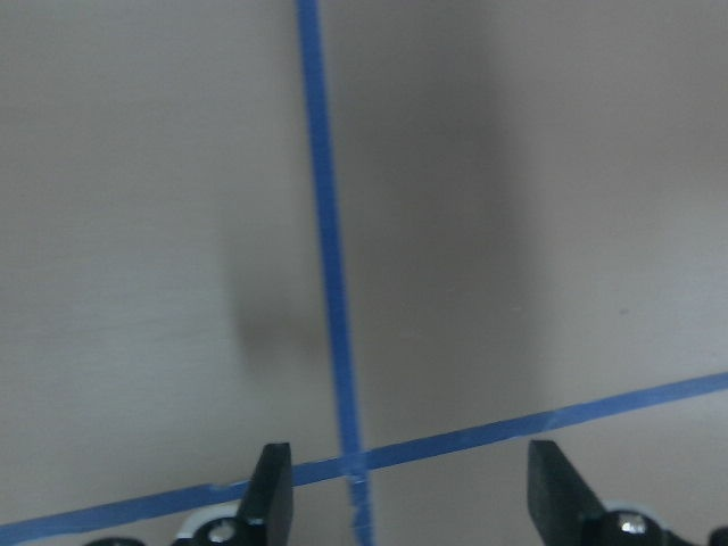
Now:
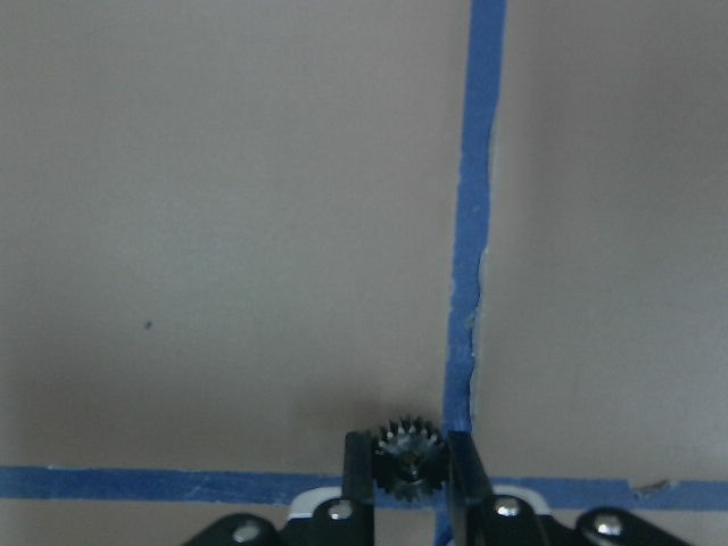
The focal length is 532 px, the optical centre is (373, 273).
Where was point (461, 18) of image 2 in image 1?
out of view
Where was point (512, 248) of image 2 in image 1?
out of view
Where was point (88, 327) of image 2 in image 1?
[654, 267]
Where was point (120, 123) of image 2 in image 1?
[662, 156]
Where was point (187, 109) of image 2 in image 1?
[690, 143]
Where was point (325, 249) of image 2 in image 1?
out of view
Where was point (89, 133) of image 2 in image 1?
[650, 164]
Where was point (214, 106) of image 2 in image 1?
[701, 139]
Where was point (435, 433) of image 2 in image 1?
out of view
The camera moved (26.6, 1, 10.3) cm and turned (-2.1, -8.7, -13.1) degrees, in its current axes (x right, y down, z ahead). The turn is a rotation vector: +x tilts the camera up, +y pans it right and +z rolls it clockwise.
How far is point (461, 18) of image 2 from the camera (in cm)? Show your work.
In image 1: out of view, so can't triangulate
Depth: about 14.2 cm
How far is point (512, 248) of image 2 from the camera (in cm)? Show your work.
In image 1: out of view, so can't triangulate
Depth: about 15.3 cm
